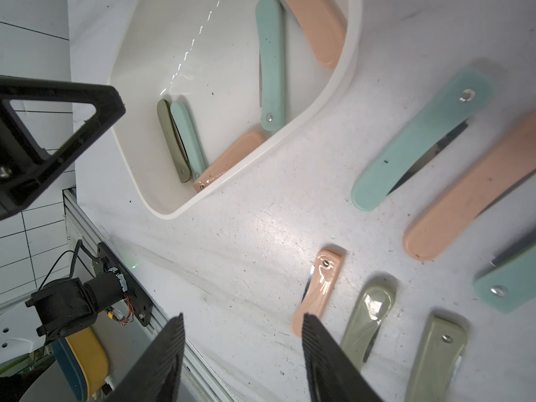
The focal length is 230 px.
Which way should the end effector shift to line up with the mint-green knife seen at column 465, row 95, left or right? Right
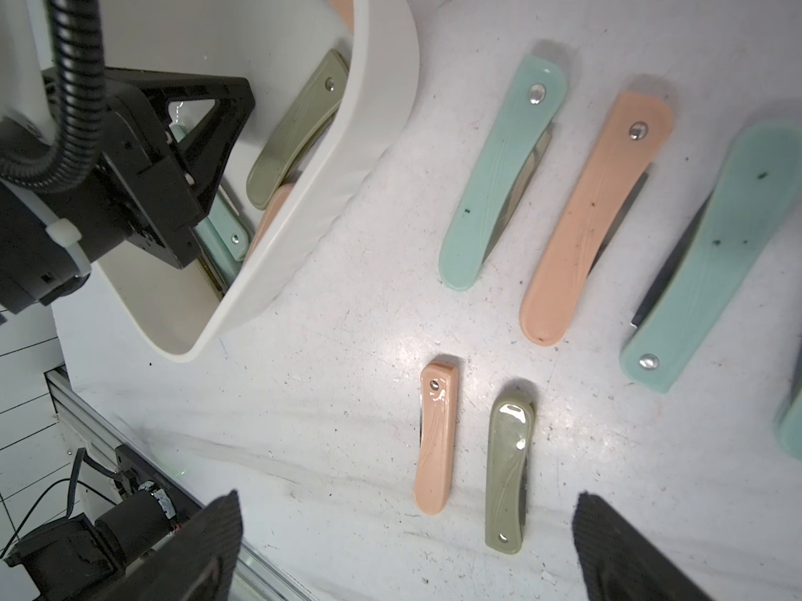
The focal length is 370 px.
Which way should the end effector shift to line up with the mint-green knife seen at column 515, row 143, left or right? Right
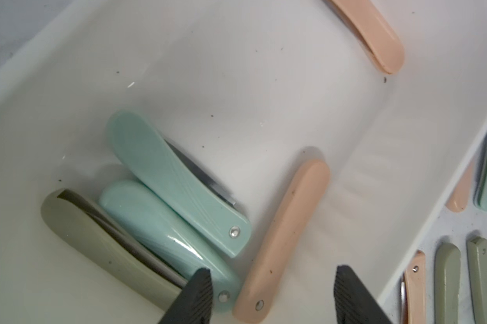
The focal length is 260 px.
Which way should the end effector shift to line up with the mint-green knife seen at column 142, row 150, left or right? Left
